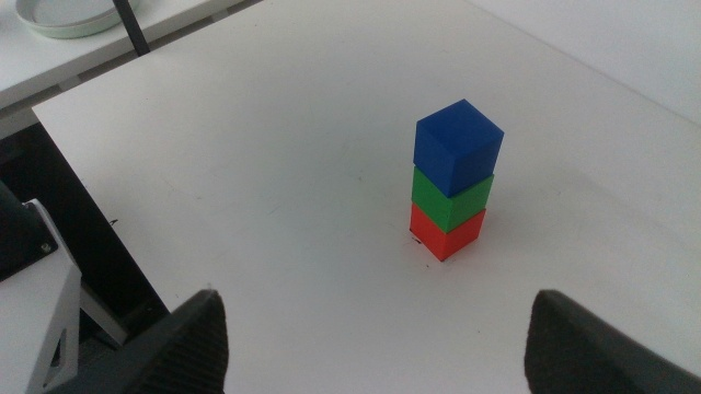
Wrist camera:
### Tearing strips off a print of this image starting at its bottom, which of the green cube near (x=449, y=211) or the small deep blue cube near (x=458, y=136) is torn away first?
the green cube

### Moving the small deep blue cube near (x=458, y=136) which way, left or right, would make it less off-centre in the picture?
left

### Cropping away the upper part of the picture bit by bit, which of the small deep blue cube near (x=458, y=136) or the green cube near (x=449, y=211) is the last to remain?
the green cube

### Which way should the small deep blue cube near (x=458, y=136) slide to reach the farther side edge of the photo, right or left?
left

